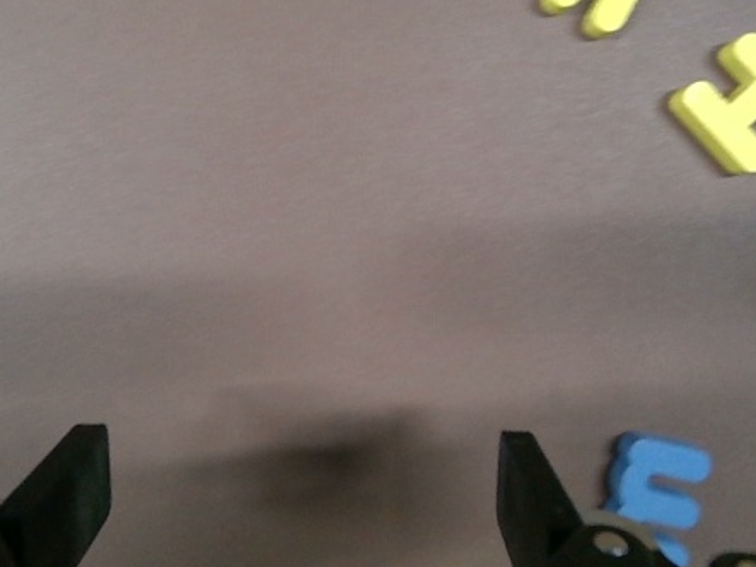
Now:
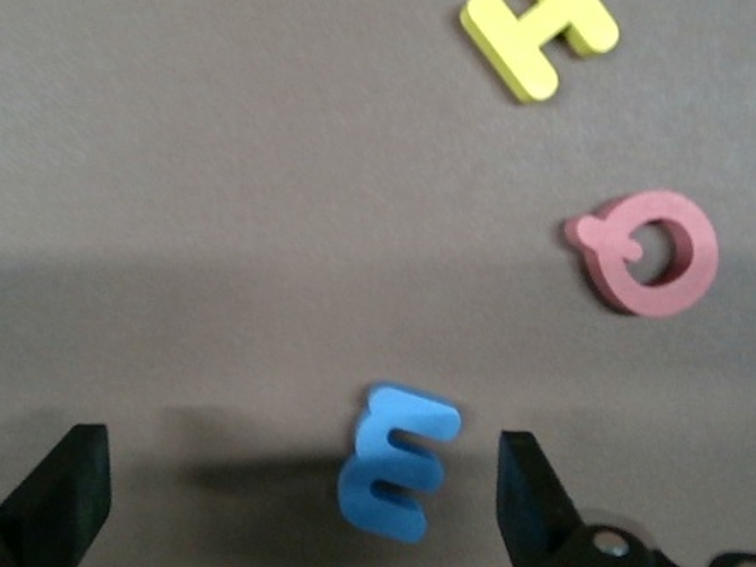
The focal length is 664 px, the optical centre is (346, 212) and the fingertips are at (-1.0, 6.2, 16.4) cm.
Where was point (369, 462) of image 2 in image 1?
[633, 505]
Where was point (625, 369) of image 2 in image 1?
out of view
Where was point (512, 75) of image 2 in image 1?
[726, 152]
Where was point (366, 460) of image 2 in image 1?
[631, 503]
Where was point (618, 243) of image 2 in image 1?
out of view
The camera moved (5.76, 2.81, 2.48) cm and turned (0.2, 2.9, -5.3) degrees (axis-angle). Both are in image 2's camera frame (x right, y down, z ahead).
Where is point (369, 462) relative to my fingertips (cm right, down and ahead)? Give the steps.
Match in image 1: (633, 505)
Lens distortion: small
With the camera's turn undone = (633, 505) rotated by (-0.2, -2.9, 5.3) degrees = (567, 525)
Parallax in x = 567 − 369 = 198 px
Pixels from centre = 567 − 346 = 221 px
Depth = (focal length × move right − pixels from centre × move ahead) / parallax = (664 × 5.76 − 221 × 2.48) / 198 = (3824.64 − 548.08) / 198 = 3276.56 / 198 = 16.5 cm
Right of the camera = (x − centre x) × depth / focal length = (369 − 346) × 16.5 / 664 = 0.6 cm
Down from the camera = (y − centre y) × depth / focal length = (462 − 212) × 16.5 / 664 = 6.2 cm
From the fingertips = (right, down, depth) − fingertips = (0.6, 6.2, 16.5) − (-1.0, 6.2, 16.4) = (1.6, 0.0, 0.1) cm
Between the fingers? yes
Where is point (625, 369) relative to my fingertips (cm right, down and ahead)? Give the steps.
Match in image 1: out of view, so can't triangulate
Depth by eye ≈ 17.7 cm
Right of the camera = (x − centre x) × depth / focal length = (625 − 346) × 17.7 / 664 = 7.4 cm
Down from the camera = (y − centre y) × depth / focal length = (369 − 212) × 17.7 / 664 = 4.2 cm
From the fingertips = (right, down, depth) − fingertips = (7.4, 4.2, 17.7) − (-1.0, 6.2, 16.4) = (8.4, -2.0, 1.3) cm
Between the fingers? no
